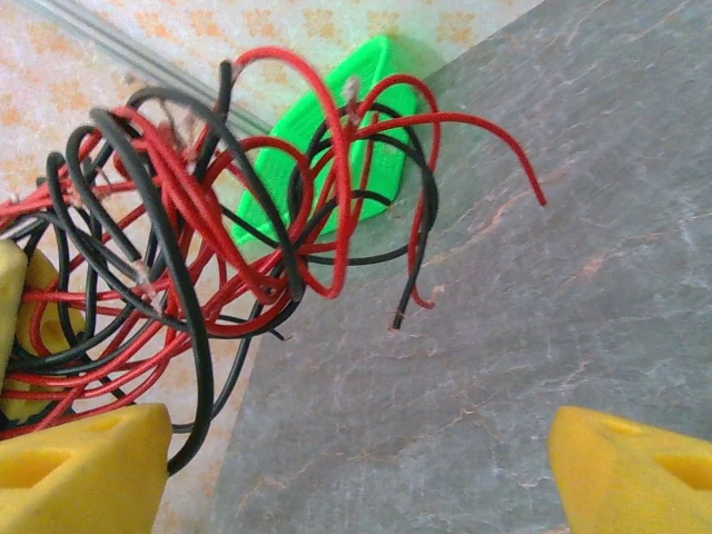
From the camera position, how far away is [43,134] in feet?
2.121

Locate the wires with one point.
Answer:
(335,156)

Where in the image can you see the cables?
[179,246]

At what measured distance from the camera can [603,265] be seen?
12.29 inches

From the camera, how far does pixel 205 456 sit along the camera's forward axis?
0.719 meters

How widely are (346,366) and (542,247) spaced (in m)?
0.260

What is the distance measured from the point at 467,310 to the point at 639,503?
337 mm

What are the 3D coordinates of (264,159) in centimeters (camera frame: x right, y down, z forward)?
(-18.0, -19.4, 81.4)

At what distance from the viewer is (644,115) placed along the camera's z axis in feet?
1.094

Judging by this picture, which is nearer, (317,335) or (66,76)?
(317,335)

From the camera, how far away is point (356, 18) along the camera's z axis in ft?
1.900

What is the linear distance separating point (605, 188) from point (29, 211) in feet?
1.181

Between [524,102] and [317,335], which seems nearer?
[524,102]

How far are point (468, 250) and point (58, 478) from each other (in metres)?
0.395

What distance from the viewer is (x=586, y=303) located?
12.24 inches

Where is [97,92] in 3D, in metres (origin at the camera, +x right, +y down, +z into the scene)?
(-0.427, -0.277, 0.699)

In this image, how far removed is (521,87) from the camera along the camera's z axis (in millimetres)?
461

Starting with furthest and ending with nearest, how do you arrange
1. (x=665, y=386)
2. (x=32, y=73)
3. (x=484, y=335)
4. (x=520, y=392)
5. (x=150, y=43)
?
(x=150, y=43), (x=32, y=73), (x=484, y=335), (x=520, y=392), (x=665, y=386)

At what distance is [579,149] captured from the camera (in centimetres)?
37.0
